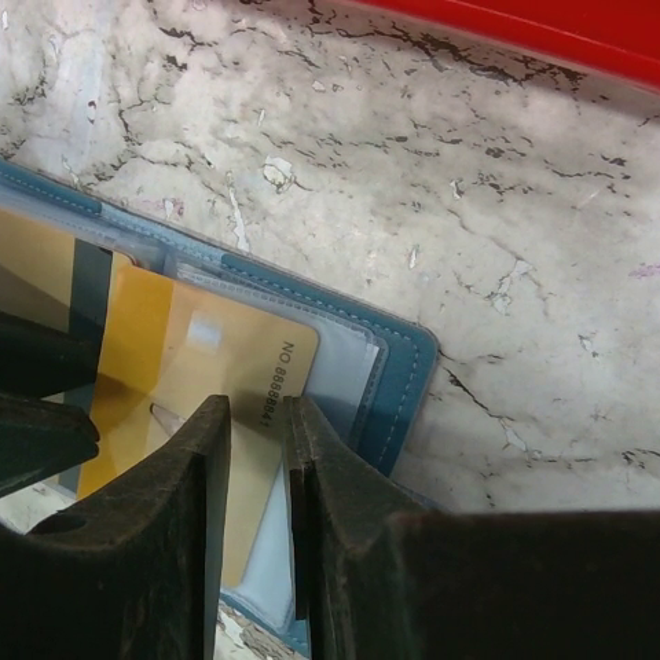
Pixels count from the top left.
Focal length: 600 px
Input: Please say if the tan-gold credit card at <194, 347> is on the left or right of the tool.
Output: left
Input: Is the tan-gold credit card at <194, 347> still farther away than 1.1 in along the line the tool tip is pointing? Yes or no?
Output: no
